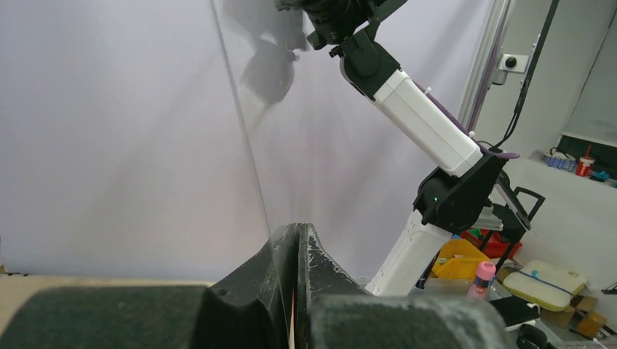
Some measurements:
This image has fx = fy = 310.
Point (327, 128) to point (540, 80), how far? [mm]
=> ~2618 mm
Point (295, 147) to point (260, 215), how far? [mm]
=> ~193 mm
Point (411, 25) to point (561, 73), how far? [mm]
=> ~2607 mm
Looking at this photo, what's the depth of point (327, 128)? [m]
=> ~0.724 m
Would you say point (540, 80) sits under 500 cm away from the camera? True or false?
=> True
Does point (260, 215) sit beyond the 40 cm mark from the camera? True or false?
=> True
